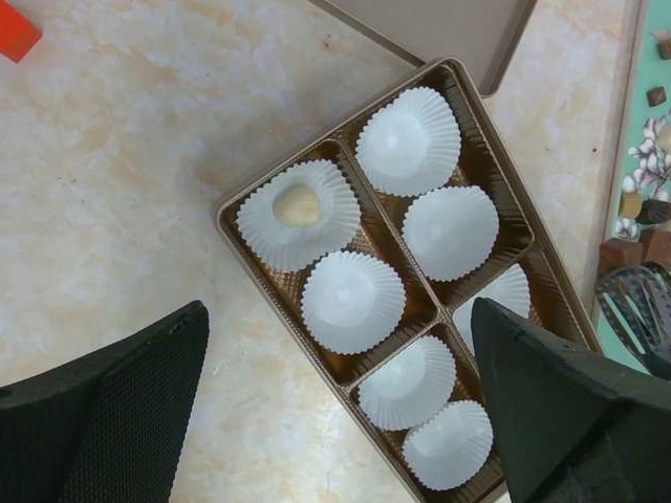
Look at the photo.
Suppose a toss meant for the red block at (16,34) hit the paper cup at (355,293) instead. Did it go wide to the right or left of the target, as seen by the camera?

right

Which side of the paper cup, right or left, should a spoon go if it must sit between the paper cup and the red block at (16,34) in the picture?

left

